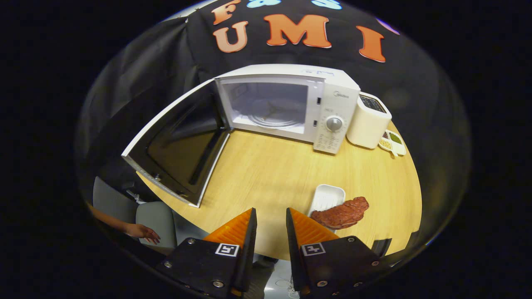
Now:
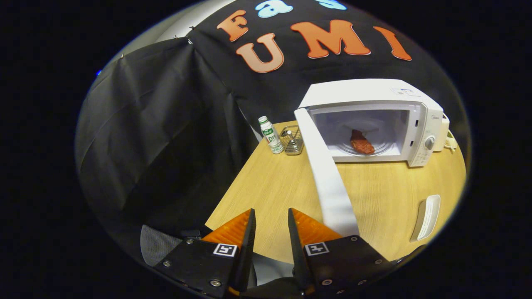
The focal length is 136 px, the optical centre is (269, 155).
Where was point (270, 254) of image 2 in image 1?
[169, 197]
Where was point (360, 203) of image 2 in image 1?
[245, 169]
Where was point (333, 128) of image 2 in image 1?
[255, 104]
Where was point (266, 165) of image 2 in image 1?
hidden
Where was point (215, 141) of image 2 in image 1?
hidden
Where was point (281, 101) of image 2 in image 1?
hidden
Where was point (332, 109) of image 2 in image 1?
[233, 83]
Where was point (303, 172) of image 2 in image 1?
hidden
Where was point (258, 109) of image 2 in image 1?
hidden
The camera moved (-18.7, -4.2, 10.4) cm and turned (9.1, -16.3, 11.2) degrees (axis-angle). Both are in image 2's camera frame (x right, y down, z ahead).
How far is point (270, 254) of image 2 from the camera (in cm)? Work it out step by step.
Same point in image 1: (169, 197)
Lens distortion: too large to triangulate
Depth ≈ 27.2 cm
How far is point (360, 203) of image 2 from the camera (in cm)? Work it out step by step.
Same point in image 1: (245, 169)
Lens distortion: too large to triangulate
Depth ≈ 28.1 cm
